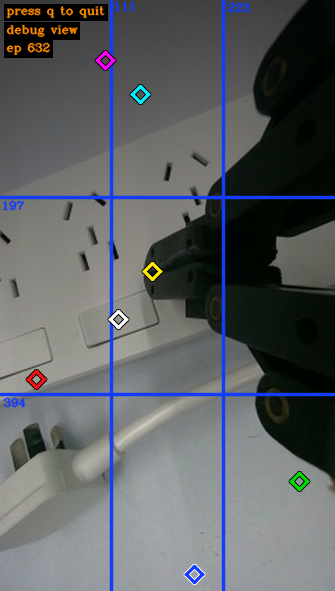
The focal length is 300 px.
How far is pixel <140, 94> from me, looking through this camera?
15.8 centimetres

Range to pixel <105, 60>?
16.4 centimetres

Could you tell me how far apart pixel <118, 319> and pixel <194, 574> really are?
10.7 centimetres

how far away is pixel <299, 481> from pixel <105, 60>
22.5 centimetres

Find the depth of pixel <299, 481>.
12.0 centimetres

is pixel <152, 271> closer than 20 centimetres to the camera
yes

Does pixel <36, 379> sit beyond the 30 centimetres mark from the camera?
no

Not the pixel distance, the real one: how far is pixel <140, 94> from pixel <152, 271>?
11.6 centimetres

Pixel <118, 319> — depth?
11.5 centimetres

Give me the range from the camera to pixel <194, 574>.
12.1 centimetres

